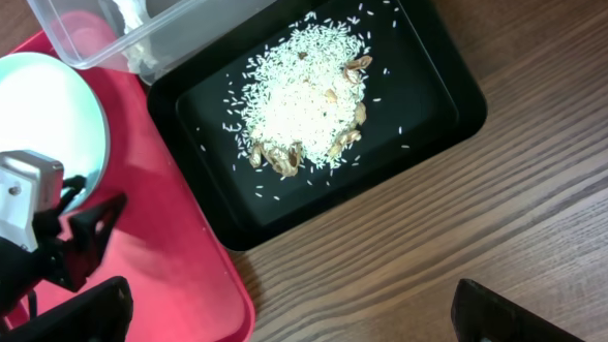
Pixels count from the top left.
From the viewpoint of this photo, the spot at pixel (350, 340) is 14.1 inches away.
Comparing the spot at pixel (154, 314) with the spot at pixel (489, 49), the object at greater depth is the spot at pixel (154, 314).
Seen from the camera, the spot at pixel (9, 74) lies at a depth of 14.4 inches.
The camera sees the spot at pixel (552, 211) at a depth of 12.7 inches.
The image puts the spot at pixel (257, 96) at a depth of 13.4 inches.
